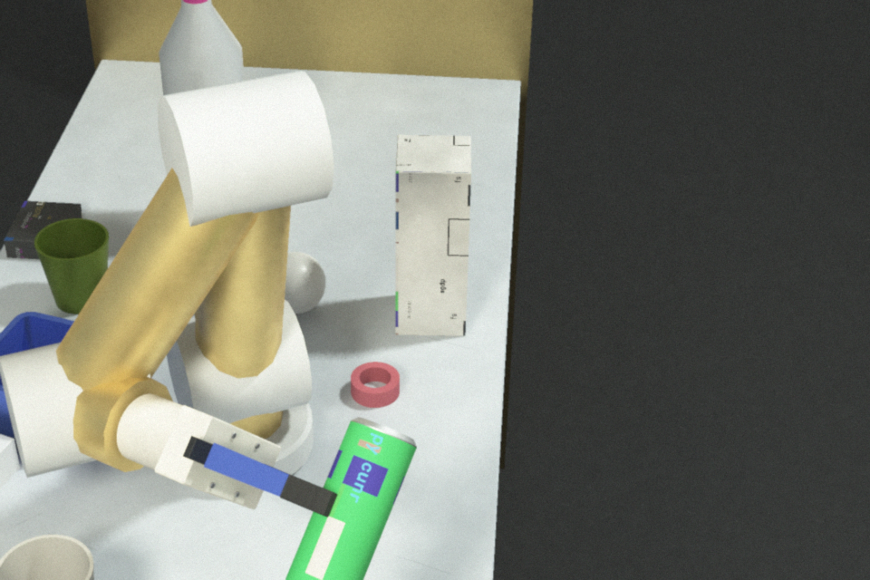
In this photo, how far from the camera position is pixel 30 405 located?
3.903ft

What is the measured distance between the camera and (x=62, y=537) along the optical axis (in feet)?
3.909

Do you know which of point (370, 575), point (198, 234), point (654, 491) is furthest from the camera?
point (654, 491)

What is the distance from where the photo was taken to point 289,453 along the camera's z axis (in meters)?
1.394

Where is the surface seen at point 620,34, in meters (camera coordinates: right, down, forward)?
(0.461, -0.634, 3.721)

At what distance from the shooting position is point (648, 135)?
3.334 metres

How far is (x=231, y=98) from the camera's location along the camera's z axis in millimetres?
1122

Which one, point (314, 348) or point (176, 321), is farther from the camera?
point (314, 348)

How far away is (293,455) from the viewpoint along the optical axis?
1399mm

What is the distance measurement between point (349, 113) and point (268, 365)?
68.2 cm

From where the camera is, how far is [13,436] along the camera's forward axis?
1.418m

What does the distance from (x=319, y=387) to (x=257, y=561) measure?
0.790 ft

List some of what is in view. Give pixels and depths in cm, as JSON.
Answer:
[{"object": "box", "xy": [431, 234], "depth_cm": 151.0}, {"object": "cup", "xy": [68, 271], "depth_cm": 156.2}]

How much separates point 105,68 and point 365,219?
51.4cm

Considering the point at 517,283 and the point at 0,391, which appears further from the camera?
the point at 517,283

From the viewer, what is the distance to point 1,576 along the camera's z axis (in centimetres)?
116.7

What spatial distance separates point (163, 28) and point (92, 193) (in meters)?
0.336

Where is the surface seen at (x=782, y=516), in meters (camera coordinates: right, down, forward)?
(0.556, 0.362, 2.394)
